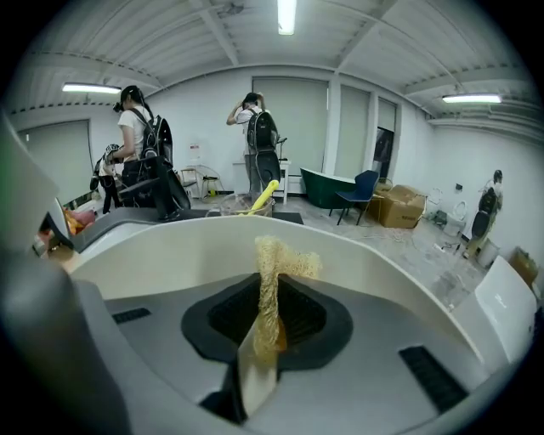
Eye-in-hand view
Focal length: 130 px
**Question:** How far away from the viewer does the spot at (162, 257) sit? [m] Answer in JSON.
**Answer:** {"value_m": 0.118}

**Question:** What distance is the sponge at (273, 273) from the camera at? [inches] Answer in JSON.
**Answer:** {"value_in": 3.9}

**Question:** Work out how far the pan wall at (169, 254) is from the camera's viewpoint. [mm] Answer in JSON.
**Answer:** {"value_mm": 122}

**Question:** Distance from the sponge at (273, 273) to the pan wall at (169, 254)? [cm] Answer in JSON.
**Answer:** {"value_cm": 12.1}

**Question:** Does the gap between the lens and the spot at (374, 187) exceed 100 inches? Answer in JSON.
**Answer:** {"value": false}

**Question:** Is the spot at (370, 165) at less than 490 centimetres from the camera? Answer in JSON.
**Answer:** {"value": true}

